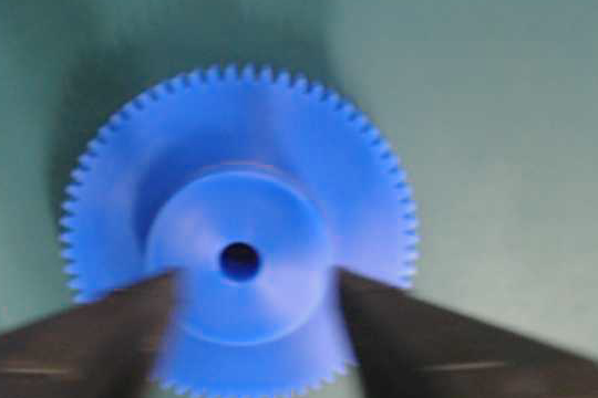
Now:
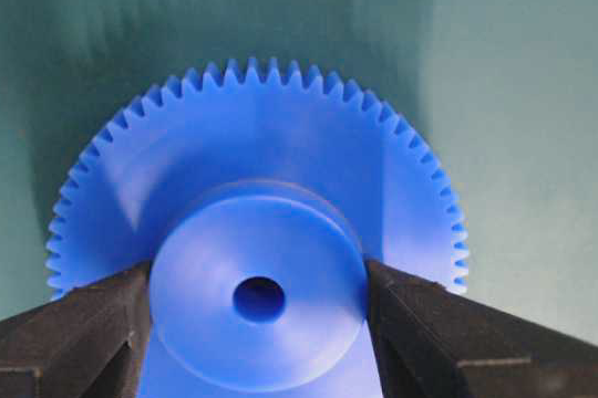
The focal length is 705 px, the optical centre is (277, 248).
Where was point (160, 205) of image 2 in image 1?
[155, 184]
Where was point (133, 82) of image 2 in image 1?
[129, 92]
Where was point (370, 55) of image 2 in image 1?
[316, 55]
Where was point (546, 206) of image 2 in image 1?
[479, 169]
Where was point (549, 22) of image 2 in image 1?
[458, 15]
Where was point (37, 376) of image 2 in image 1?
on the gripper
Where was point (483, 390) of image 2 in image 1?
on the gripper
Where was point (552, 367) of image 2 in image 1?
on the gripper
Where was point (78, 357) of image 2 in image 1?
on the gripper
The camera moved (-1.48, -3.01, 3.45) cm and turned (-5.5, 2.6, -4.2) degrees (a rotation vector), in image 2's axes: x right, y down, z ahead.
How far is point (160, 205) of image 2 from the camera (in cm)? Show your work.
Match in image 1: (155, 184)
Lens distortion: small
Without the rotation = (155, 184) rotated by (5.5, -2.6, 4.2) degrees = (127, 104)
Shift in y = 104 - 205 = -101 px
Pixels from centre = 104 - 248 = -144 px
Depth = (focal length × move down - pixels from centre × move ahead) / shift = (705 × (-3.01) - (-144) × 3.45) / (-101) = (-2122.05 - (-496.8)) / (-101) = -1625.25 / (-101) = 16.1 cm
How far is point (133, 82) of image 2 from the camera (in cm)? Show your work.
Match in image 1: (129, 92)
Lens distortion: small
Without the rotation = (129, 92) rotated by (5.5, -2.6, 4.2) degrees = (106, 5)
Shift in y = 5 - 82 = -77 px
Pixels from centre = 5 - 248 = -243 px
Depth = (focal length × move down - pixels from centre × move ahead) / shift = (705 × (-3.01) - (-243) × 3.45) / (-77) = (-2122.05 - (-838.35)) / (-77) = -1283.7 / (-77) = 16.7 cm
